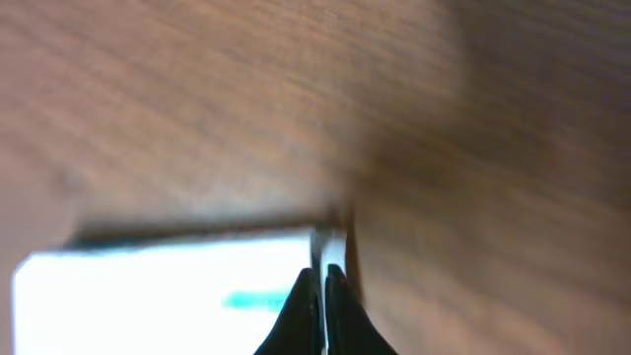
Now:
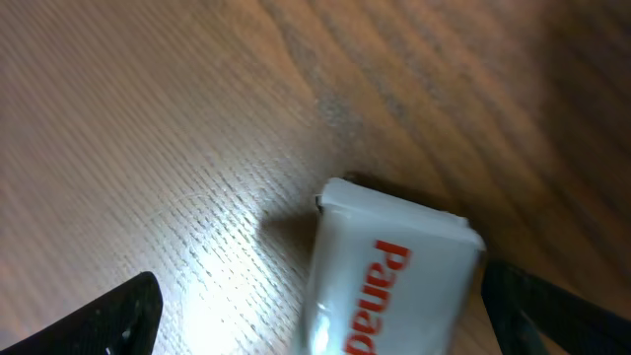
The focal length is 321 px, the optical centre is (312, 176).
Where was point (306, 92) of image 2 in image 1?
[40, 172]
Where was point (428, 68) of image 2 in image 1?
[117, 120]
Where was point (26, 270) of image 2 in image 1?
out of view
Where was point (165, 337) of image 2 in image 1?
out of view
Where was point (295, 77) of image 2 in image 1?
[27, 164]
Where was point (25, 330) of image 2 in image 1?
out of view
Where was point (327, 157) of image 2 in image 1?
[75, 214]
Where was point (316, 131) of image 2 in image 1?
[60, 198]
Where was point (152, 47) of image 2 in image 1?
out of view
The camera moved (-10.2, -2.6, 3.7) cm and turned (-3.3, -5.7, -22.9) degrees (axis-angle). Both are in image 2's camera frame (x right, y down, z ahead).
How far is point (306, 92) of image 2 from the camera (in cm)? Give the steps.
In image 1: (40, 172)
Lens distortion: small
Corrected for the turn = (40, 172) rotated by (3.3, 5.7, 22.9) degrees = (112, 62)
Parallax in x = 112 - 306 = -194 px
Pixels from centre = 112 - 312 = -200 px
Depth = (focal length * move right - pixels from centre * move ahead) / parallax = (321 * (-10.2) - (-200) * 3.7) / (-194) = (-3274.2 - (-740)) / (-194) = -2534.2 / (-194) = 13.1 cm
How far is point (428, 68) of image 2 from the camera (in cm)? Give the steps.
In image 1: (117, 120)
Lens distortion: small
Corrected for the turn = (117, 120) rotated by (3.3, 5.7, 22.9) degrees = (193, 41)
Parallax in x = 193 - 428 = -235 px
Pixels from centre = 193 - 312 = -119 px
Depth = (focal length * move right - pixels from centre * move ahead) / parallax = (321 * (-10.2) - (-119) * 3.7) / (-235) = (-3274.2 - (-440.3)) / (-235) = -2833.9 / (-235) = 12.1 cm
